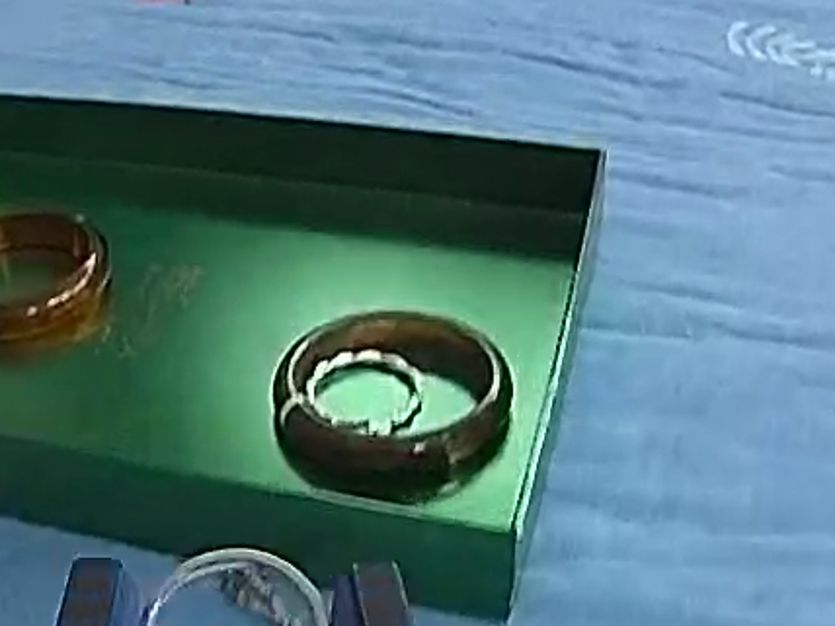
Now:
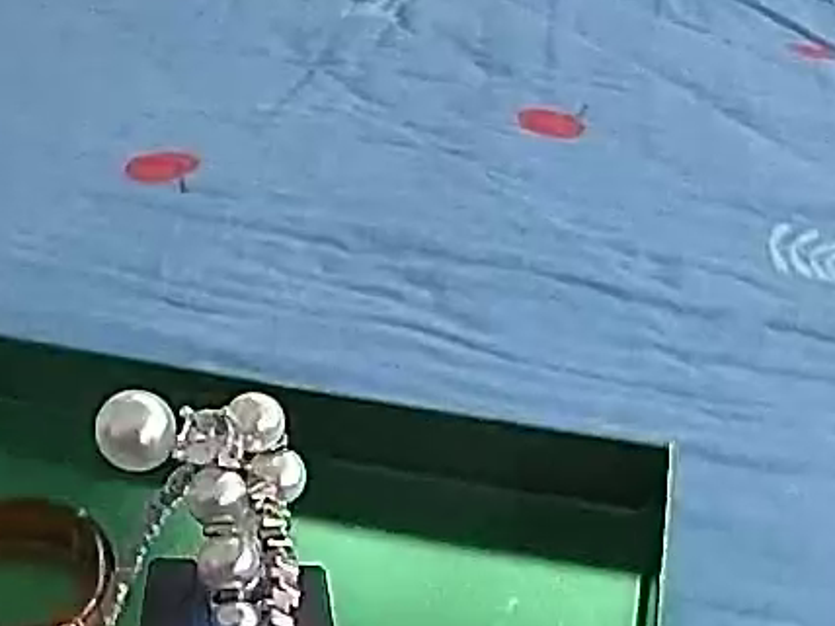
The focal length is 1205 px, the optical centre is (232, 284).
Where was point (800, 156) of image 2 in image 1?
out of view
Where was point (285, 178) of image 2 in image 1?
out of view
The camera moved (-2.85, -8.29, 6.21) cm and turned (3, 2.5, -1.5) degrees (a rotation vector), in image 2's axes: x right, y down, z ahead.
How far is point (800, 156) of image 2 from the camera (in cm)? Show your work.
Match in image 1: out of view, so can't triangulate
Estimated depth: about 71.5 cm
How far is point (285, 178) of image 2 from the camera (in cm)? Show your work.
Match in image 1: out of view, so can't triangulate
Estimated depth: about 68.1 cm
